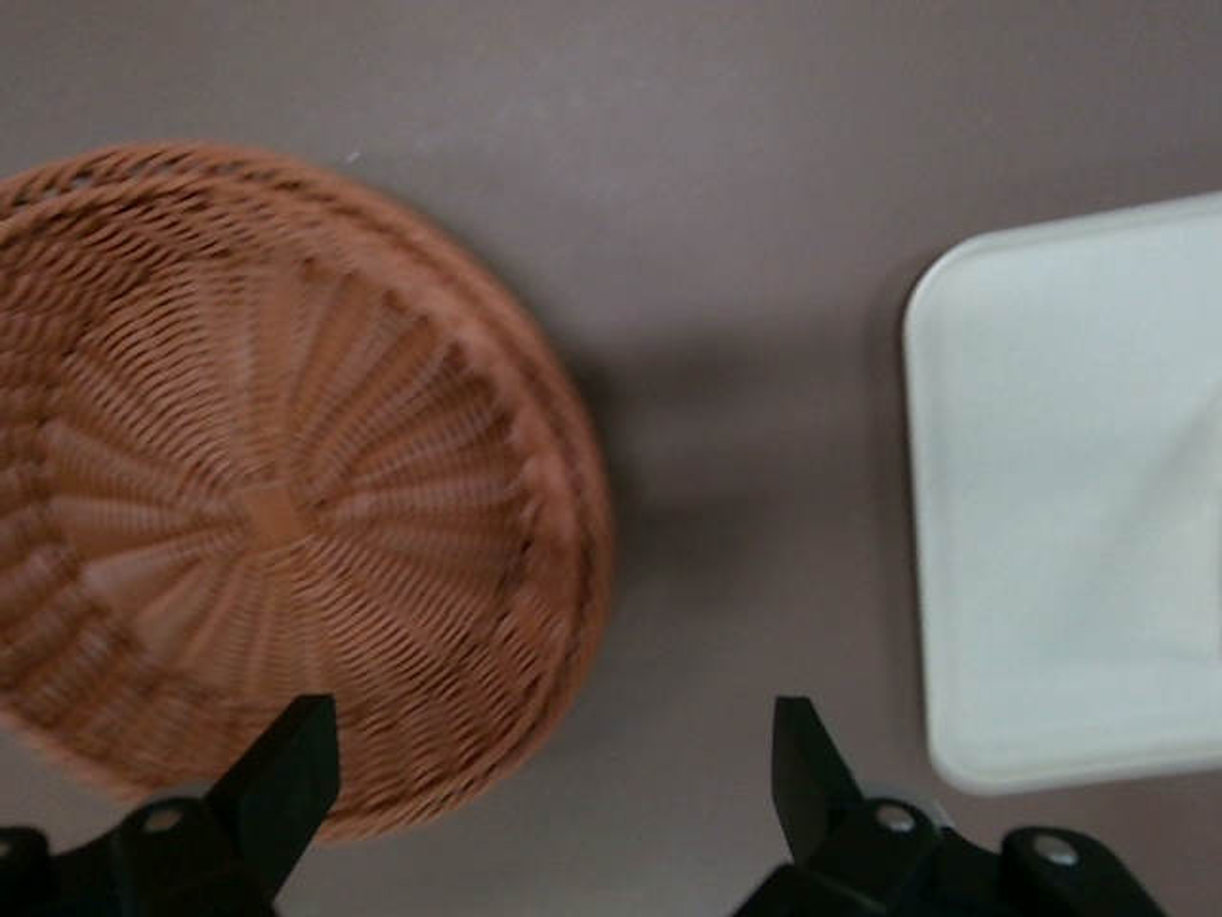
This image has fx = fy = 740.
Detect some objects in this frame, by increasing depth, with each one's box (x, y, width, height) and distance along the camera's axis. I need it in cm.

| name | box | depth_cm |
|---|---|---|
| white plastic tray | [905, 195, 317, 598] | 31.4 |
| brown wicker basket | [0, 145, 611, 694] | 31.8 |

